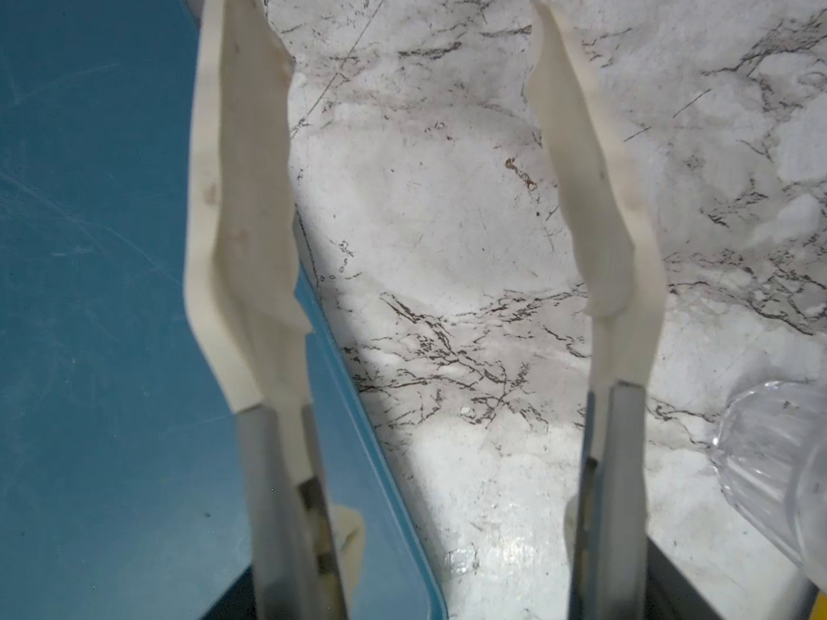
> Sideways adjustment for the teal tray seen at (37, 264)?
Left: 7.2 inches.
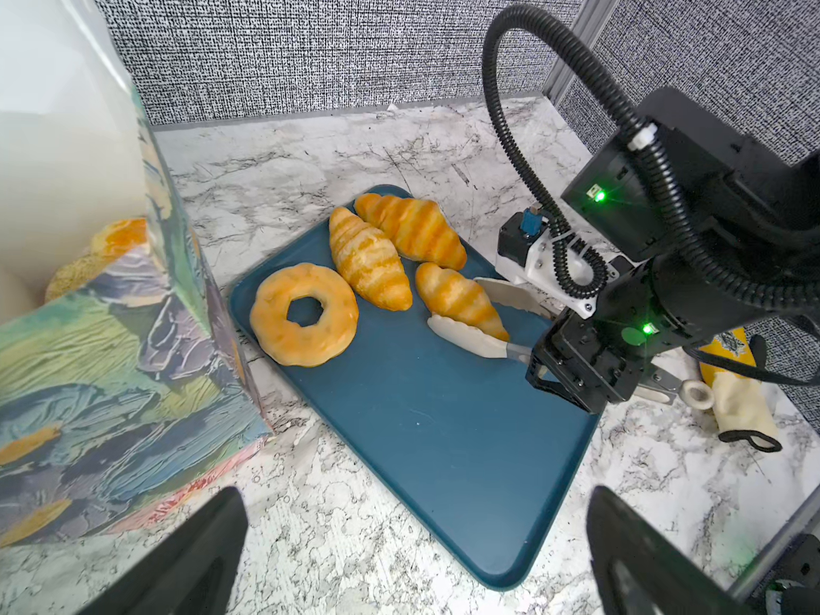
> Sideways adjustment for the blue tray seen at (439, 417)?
Right: 1.2 inches.
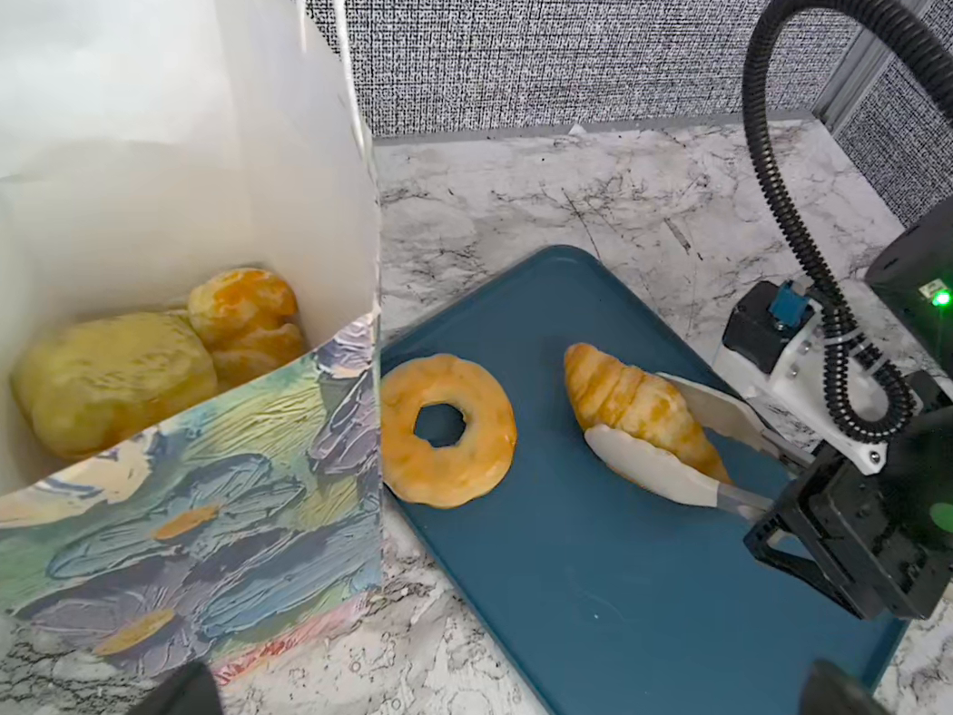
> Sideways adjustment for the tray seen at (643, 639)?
Right: 3.6 inches.
